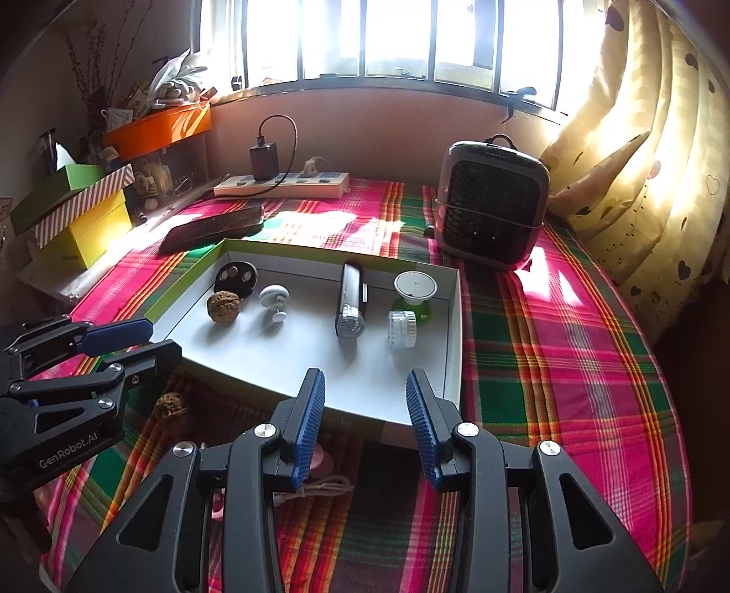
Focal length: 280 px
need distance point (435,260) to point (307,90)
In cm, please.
48.1 cm

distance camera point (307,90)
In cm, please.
Maybe 46.0 cm.

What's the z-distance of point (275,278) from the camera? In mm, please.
Point (275,278) sits about 273 mm away.

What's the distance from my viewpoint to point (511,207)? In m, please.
Depth: 0.238 m.

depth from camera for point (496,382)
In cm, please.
Somewhere near 18.9 cm.

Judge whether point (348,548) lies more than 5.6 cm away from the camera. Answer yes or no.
Yes

